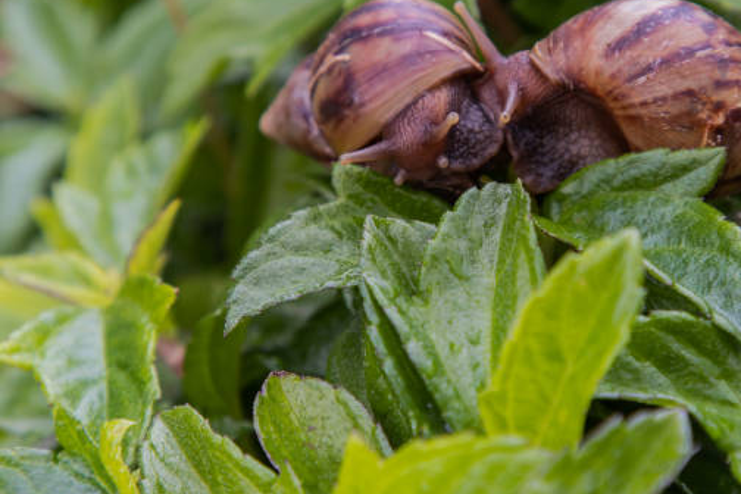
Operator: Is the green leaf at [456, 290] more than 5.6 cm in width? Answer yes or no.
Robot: No.
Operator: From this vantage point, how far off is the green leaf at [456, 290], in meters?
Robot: 0.250 m.
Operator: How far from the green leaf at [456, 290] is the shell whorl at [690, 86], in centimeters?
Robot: 6.9 cm.
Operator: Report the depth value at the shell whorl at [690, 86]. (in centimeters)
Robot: 27.3 cm.
